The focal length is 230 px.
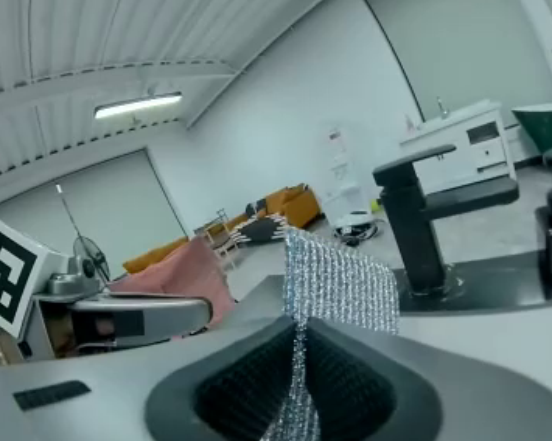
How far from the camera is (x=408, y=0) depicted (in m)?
1.700

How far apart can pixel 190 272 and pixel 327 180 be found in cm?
245.9

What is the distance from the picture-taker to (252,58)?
2.903 meters

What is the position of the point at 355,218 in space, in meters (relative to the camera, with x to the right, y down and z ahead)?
(0.793, -0.019, 2.273)

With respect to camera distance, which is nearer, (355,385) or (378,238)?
(355,385)

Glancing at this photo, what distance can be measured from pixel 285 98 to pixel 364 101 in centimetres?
116.0

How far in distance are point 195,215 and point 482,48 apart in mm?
5110

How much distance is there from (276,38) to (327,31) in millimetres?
670

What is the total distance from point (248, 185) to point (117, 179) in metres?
2.408

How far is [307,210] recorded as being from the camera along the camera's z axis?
131.70 inches

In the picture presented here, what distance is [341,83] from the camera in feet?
8.336

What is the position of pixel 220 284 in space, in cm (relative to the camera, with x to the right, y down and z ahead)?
(-36.0, 41.3, 147.9)

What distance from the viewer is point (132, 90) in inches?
107.73

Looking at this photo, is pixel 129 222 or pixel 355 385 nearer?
pixel 355 385

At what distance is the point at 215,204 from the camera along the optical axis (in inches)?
194.83

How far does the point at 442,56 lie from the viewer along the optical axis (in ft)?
5.881

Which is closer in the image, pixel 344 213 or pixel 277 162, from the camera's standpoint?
pixel 344 213

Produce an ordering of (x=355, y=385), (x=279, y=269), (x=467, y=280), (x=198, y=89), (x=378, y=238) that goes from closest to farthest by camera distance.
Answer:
(x=355, y=385) < (x=467, y=280) < (x=378, y=238) < (x=279, y=269) < (x=198, y=89)

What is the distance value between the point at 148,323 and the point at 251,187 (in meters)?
4.189

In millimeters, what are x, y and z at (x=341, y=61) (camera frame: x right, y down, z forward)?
(761, -1927, 2420)

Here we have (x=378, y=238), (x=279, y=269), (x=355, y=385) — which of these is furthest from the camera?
(x=279, y=269)

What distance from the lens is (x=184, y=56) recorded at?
99.57 inches

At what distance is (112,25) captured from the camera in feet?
4.911
